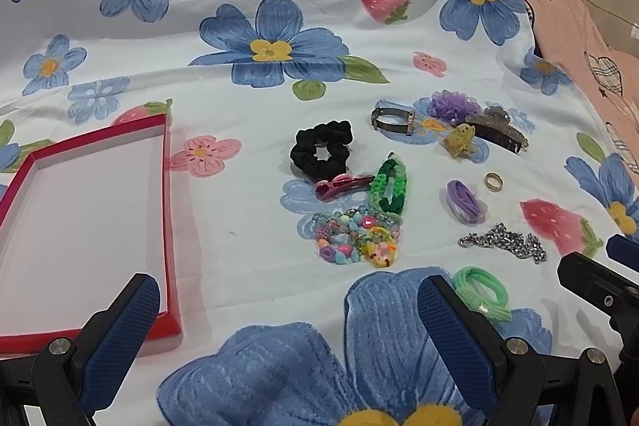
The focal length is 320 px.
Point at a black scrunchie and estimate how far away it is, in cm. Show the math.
Pixel: (334, 134)
Edges: (290, 152), (348, 150)
Size in pixels = √((348 - 290)² + (152 - 150)²) = 58 px
Actual size ≈ 5.9 cm
Distance = focal length × actual size / size in pixels = 320 × 5.9 / 58 = 32.6 cm
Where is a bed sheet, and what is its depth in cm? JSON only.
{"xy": [80, 20], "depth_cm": 44.8}
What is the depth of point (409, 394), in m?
0.148
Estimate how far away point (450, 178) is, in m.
0.312
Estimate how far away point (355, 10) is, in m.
0.587
